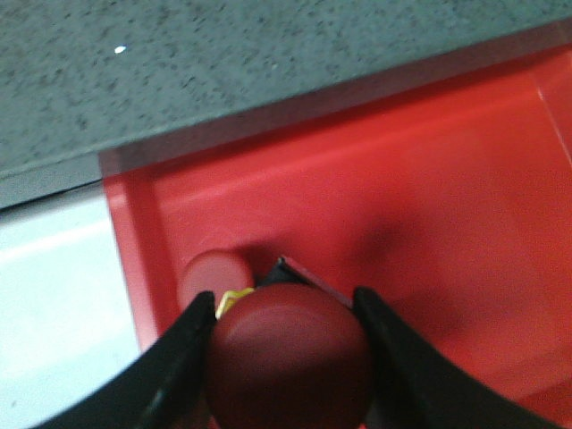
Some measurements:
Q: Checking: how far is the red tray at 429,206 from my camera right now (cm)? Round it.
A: 30 centimetres.
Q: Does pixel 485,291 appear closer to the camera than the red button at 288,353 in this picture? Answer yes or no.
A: No.
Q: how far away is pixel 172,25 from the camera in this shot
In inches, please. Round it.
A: 9 inches.
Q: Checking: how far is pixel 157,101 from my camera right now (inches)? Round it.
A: 9 inches.
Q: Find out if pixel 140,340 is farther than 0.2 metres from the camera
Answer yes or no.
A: Yes.
